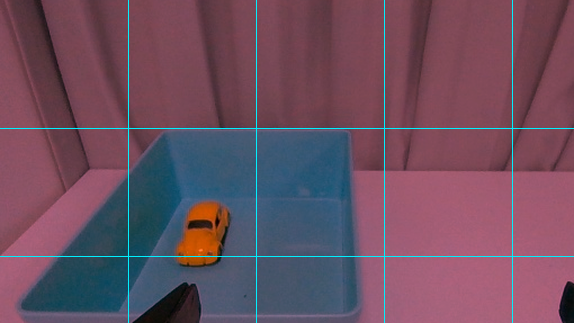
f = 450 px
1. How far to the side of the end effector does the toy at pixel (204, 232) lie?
Left by 0.147m
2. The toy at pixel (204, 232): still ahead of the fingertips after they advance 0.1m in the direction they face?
Yes
